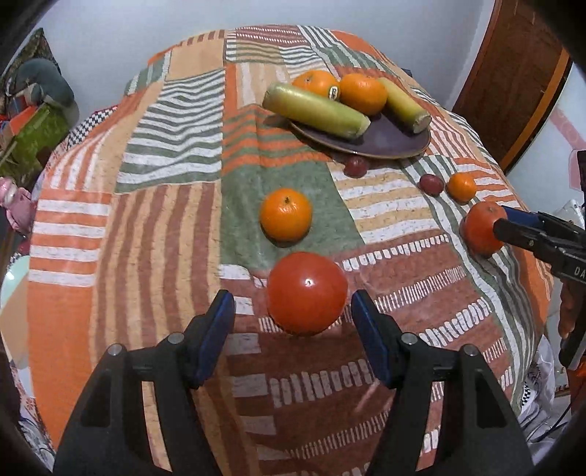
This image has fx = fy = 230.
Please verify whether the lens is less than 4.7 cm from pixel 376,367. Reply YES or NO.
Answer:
NO.
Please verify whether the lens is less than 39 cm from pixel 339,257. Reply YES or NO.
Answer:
YES.
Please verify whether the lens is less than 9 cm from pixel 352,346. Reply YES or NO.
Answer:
NO.
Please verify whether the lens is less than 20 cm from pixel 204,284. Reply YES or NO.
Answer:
YES.
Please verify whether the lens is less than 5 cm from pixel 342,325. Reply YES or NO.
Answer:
NO.
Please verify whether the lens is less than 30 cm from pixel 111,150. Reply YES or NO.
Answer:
YES.
